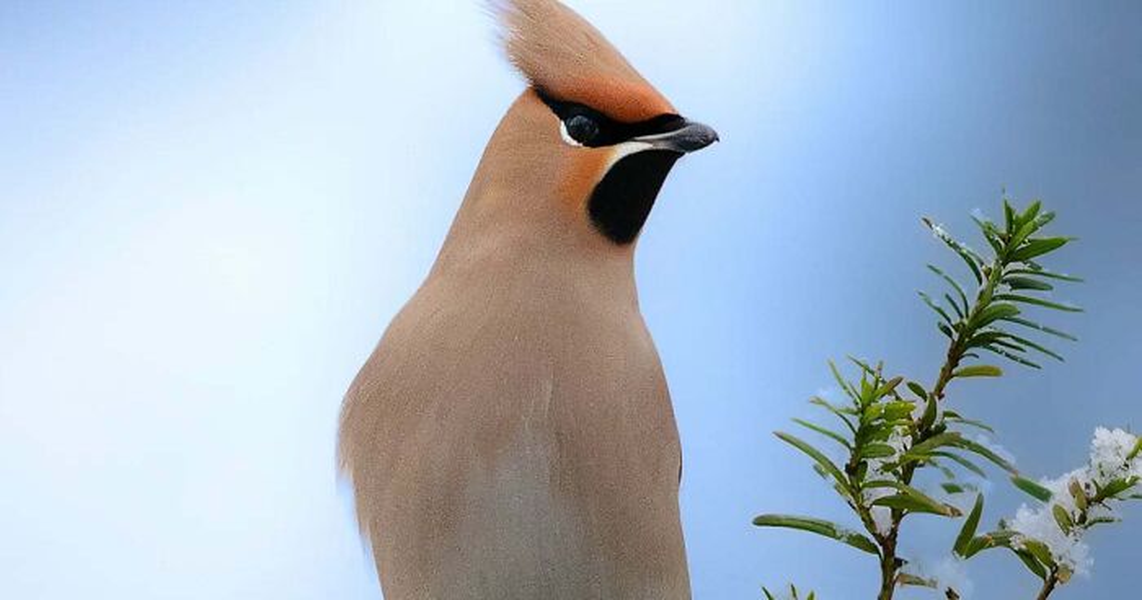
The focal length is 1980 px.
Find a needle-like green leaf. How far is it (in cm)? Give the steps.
Location: (819, 530)
Edge pixels: (754, 519), (878, 550)
Apparent span = √((878 - 754)² + (550 - 519)²) = 128 px
True span ≈ 2.2 cm
Distance = focal length × true span / apparent span = 1980 × 2.2 / 128 = 34.0 cm
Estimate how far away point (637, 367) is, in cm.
39.0
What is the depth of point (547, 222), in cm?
40.2
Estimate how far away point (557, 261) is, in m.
0.399
